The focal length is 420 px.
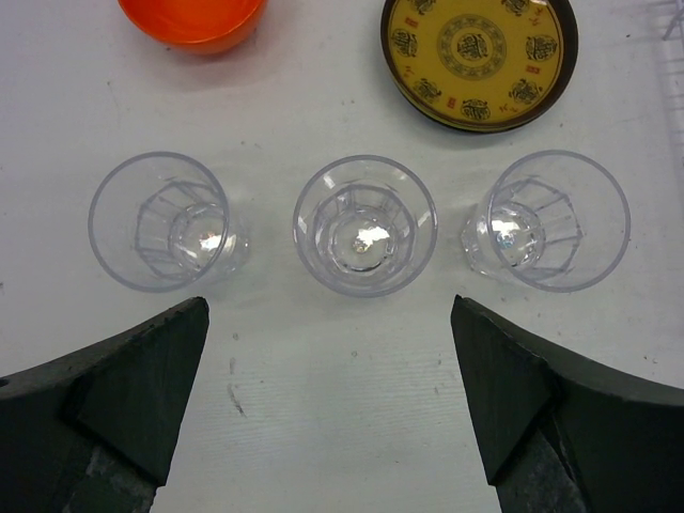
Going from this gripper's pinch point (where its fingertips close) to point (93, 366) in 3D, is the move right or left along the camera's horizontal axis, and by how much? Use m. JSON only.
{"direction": "left", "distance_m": 0.046}

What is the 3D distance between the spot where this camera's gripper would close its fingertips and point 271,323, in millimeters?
183

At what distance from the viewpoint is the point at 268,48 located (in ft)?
1.122

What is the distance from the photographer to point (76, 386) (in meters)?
0.080

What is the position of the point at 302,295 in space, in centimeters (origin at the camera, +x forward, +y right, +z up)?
(32.4, -3.5, -2.8)

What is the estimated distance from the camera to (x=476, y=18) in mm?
327

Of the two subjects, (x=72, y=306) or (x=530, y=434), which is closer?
(x=530, y=434)

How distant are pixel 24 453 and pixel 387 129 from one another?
12.26 inches

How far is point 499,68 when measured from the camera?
323 millimetres

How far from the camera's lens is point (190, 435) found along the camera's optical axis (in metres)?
0.315

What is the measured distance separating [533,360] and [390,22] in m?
0.301

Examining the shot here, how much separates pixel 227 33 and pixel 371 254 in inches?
7.38

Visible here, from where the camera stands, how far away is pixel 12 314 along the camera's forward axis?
32.5 cm

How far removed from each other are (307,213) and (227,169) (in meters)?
0.075

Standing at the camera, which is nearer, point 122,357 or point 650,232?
point 122,357

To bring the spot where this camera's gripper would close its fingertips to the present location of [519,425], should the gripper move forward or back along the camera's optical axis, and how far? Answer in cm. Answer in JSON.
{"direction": "back", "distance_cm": 5.6}

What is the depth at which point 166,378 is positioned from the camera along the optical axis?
0.119 m

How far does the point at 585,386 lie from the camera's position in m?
0.071

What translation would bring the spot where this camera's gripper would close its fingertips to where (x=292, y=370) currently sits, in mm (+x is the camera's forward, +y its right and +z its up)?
(171, -35, -60)

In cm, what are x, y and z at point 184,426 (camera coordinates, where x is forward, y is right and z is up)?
(31.6, -12.6, -12.8)

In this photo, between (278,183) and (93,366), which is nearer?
(93,366)

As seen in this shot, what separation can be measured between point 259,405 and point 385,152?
0.724 ft

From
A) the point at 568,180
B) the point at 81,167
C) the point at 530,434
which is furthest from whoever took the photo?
the point at 81,167

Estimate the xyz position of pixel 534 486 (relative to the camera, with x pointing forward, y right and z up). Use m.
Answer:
(0.086, 0.039, -0.047)

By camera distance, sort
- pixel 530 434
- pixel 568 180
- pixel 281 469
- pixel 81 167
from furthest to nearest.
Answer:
pixel 81 167 → pixel 281 469 → pixel 568 180 → pixel 530 434

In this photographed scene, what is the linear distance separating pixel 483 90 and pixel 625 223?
0.150m

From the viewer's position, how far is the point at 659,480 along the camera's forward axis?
2.18 inches
